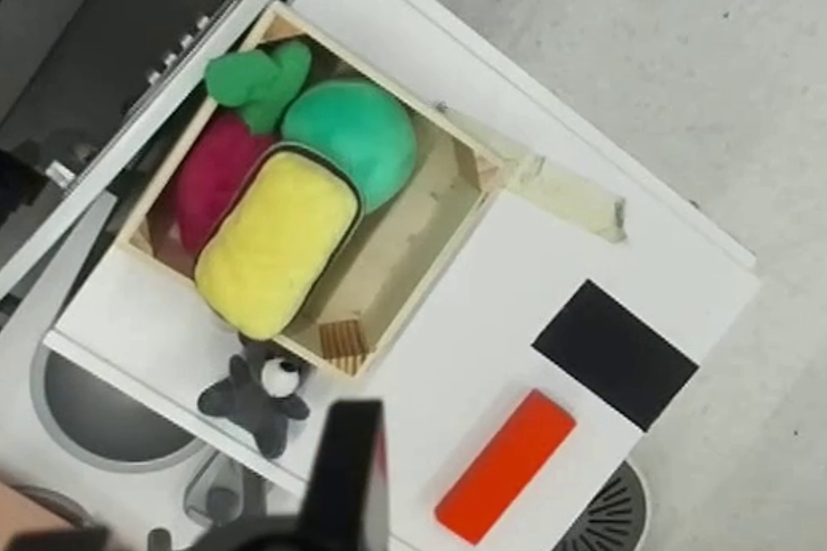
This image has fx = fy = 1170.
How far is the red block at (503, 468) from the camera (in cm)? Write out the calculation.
True size ≈ 9.2 cm
Edges: (450, 533), (557, 403)
Size in pixels = √((557 − 450)² + (533 − 403)²) = 168 px
Distance = focal length × true size ÷ size in pixels = 1170 × 9.2 ÷ 168 = 64.1 cm
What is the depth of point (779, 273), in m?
1.494
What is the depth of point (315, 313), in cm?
60.2
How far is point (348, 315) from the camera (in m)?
0.605
